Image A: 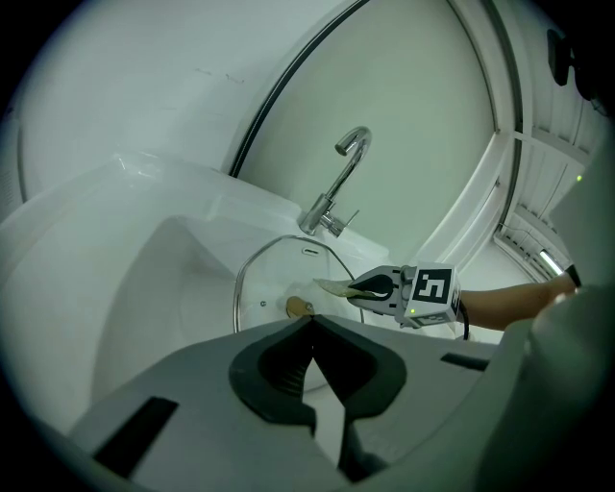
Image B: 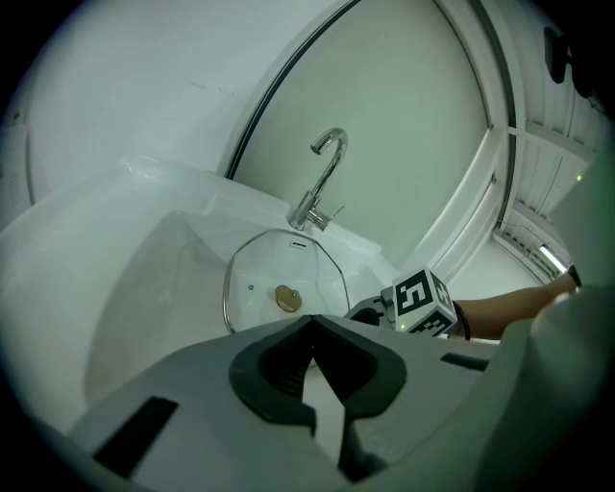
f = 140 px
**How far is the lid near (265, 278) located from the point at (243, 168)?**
It comes to 0.383 metres.

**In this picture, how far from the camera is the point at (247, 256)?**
Somewhere near 0.338 metres.

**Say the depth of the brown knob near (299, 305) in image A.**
About 0.299 metres from the camera.

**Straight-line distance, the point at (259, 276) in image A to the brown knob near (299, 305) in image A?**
roughly 0.117 metres

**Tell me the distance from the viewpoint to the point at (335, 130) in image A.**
Close to 0.426 metres.

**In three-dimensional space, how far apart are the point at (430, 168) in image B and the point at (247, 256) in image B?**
My estimate is 1.172 metres.

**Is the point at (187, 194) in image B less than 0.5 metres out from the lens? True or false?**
True.

